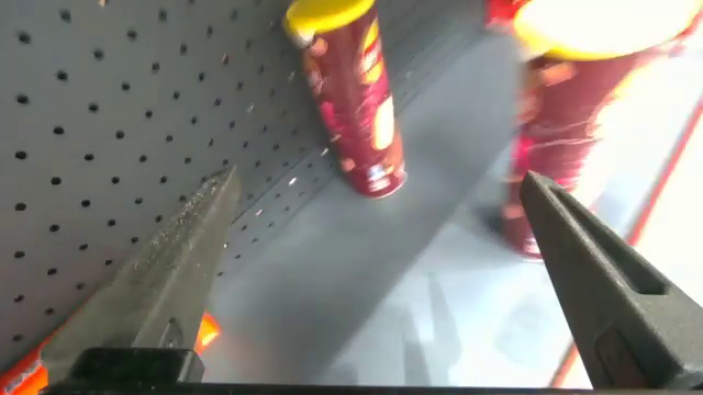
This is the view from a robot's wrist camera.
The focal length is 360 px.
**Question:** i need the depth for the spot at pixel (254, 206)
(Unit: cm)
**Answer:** 37.2 centimeters.

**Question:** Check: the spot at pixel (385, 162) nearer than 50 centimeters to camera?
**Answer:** yes

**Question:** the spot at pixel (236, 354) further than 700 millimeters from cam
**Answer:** no

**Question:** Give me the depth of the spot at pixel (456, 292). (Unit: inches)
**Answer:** I'd say 12.8 inches.

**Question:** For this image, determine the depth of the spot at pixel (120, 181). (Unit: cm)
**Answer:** Roughly 27.1 centimeters.

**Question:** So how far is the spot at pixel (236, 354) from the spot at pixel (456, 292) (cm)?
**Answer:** Around 20.8 centimeters, point to point.

